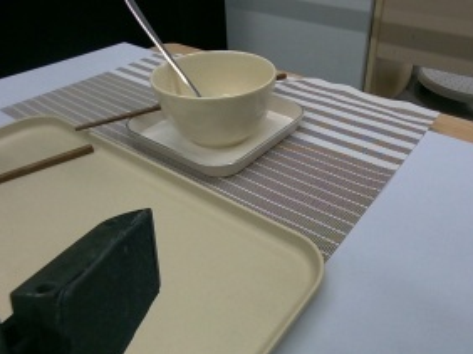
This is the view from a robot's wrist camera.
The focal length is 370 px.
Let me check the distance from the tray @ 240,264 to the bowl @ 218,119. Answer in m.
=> Approximately 0.140 m
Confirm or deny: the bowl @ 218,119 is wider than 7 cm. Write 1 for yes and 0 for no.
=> 1
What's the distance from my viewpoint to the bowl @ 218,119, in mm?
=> Approximately 327 mm
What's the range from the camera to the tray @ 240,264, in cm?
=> Approximately 25.4 cm
